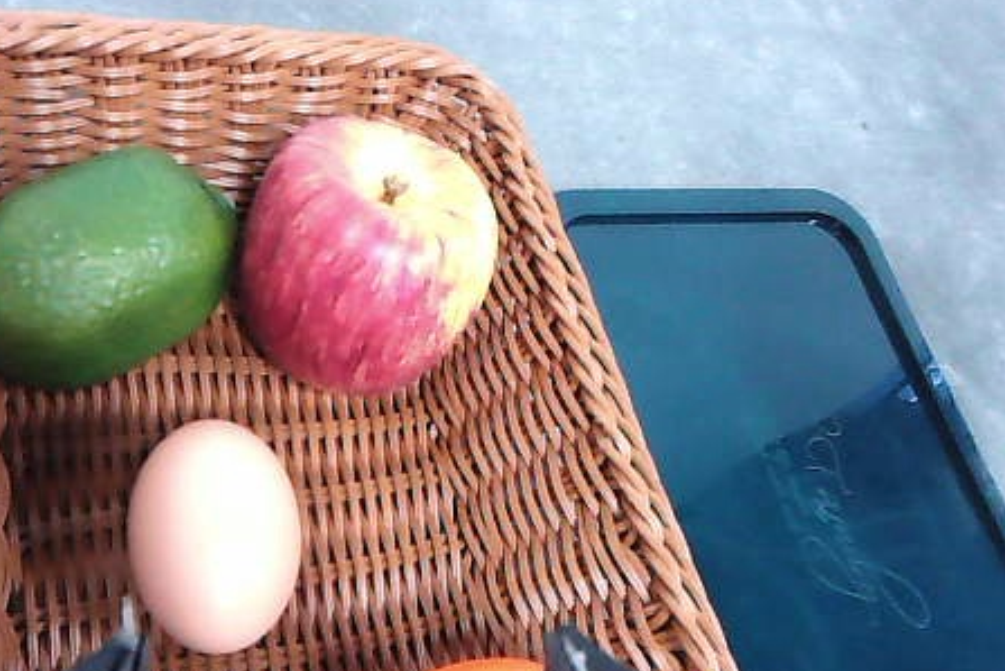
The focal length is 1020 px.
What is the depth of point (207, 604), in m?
0.240
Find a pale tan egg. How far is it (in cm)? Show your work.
Location: (216, 530)
Edges: (215, 420), (215, 651)
Size in pixels = 651 - 420 = 231 px
Real size ~ 5.8 cm
Distance from the camera = focal length * real size / size in pixels = 1020 * 5.8 / 231 = 25.6 cm
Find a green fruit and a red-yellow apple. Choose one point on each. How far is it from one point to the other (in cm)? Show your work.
Green fruit: at (99, 261), depth ~ 25.2 cm
Red-yellow apple: at (369, 247), depth ~ 25.9 cm
Difference across the image ~ 6.7 cm
Depth difference = 25.9 - 25.2 = 0.7 cm
Distance = sqrt(difference across the image**2 + depth difference**2) = sqrt(6.7**2 + 0.7**2) = 6.7 cm
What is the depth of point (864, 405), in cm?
39.4
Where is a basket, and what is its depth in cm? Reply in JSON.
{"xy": [485, 506], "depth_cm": 30.2}
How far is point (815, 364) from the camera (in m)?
0.397
